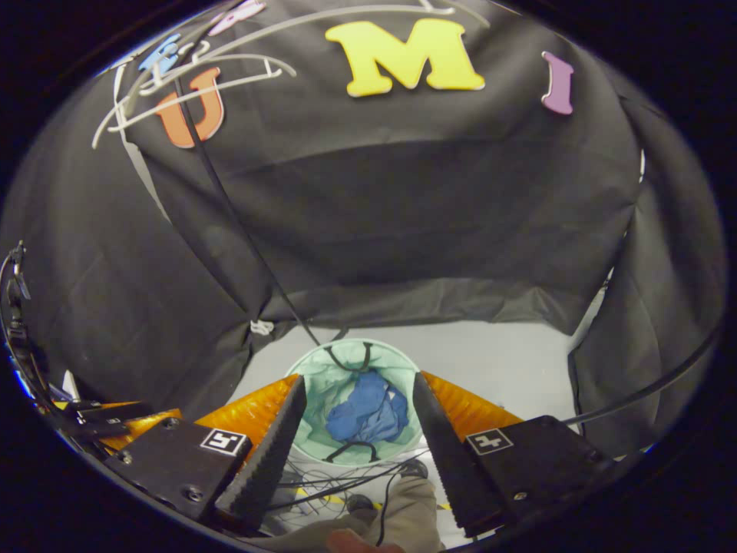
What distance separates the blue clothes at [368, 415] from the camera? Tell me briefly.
It's about 56.4 centimeters away.
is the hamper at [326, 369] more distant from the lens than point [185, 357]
nope
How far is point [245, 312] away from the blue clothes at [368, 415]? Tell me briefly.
About 79.2 centimeters, straight-line.
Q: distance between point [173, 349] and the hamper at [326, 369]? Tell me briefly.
Around 77.3 centimeters, point to point.
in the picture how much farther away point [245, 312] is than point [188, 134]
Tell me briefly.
57.2 centimeters farther.
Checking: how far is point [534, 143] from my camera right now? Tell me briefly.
Estimated at 48.0 centimeters.
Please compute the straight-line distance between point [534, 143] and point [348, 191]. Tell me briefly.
approx 59.4 centimeters
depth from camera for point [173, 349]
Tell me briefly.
76.4 centimeters from the camera.
